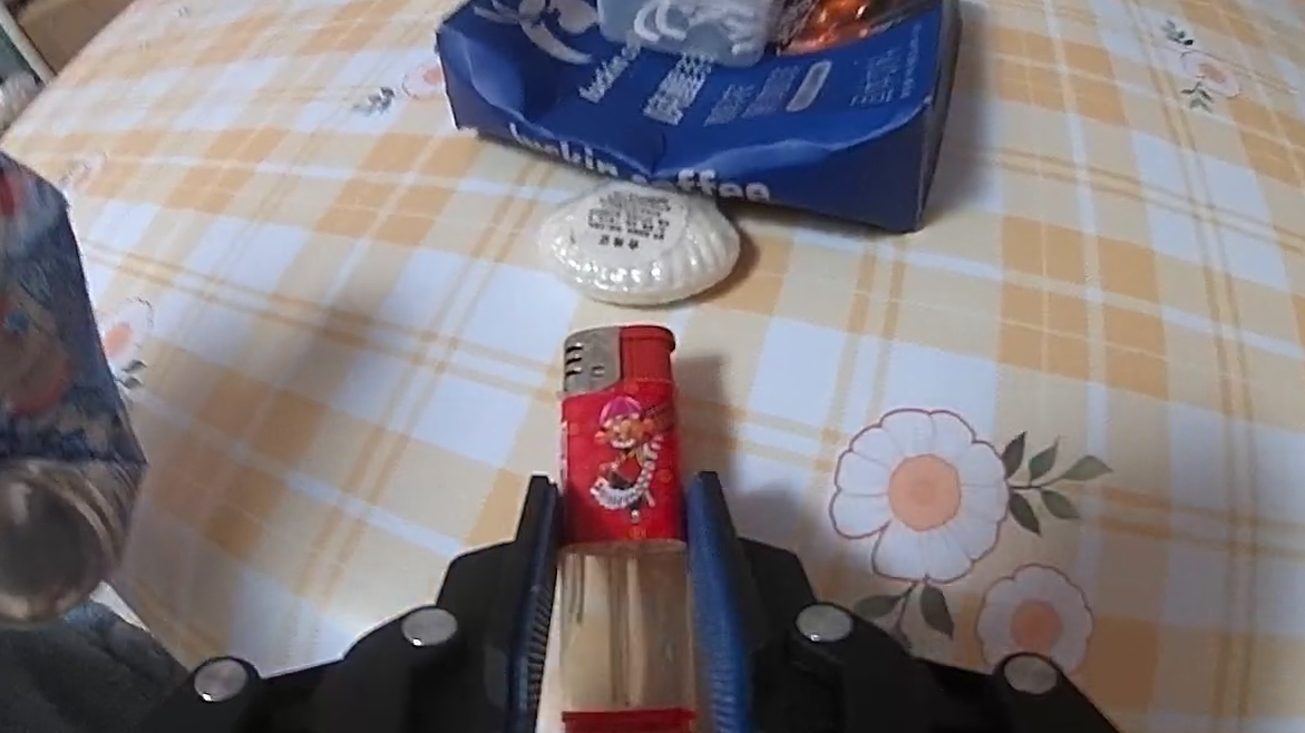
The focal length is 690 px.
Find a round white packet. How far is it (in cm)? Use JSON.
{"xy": [624, 245], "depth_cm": 16.7}
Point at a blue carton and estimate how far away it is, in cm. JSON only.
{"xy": [835, 125], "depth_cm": 15.1}
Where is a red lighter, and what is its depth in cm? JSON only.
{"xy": [624, 587], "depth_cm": 11.8}
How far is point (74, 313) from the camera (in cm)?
12.7
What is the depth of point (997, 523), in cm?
12.5
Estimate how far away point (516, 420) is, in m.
0.161
